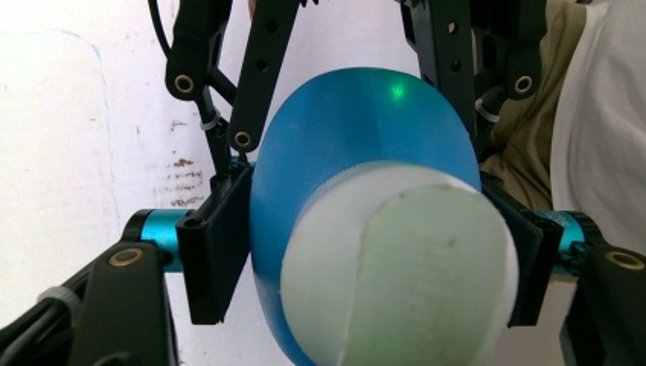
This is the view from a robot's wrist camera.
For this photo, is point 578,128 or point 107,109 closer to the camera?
Point 107,109.
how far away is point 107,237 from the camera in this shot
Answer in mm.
291 millimetres.
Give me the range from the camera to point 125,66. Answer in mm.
281 millimetres.
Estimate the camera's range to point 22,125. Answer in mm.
281 millimetres.
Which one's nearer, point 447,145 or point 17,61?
Point 447,145.
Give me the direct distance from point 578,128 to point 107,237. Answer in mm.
511 millimetres.
